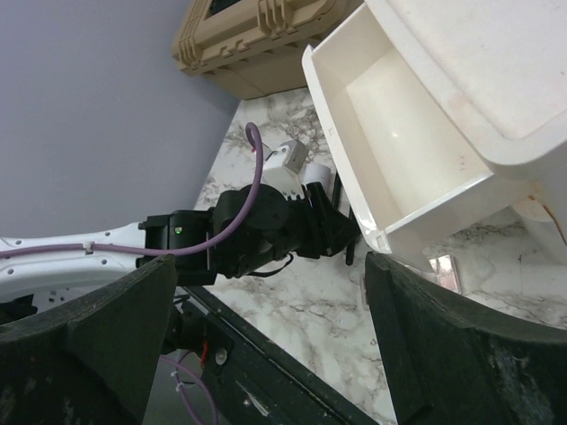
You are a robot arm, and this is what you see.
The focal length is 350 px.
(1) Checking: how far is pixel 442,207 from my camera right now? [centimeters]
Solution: I'd say 23.8 cm.
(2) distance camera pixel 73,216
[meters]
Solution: I'd estimate 0.775 m.
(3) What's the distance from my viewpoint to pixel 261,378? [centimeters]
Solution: It's roughly 57.9 cm from the lens.
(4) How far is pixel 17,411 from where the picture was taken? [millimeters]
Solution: 64 mm, roughly.
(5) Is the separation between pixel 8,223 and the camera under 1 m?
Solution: yes
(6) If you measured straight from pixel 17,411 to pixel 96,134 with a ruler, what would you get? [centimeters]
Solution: Approximately 82.1 cm.
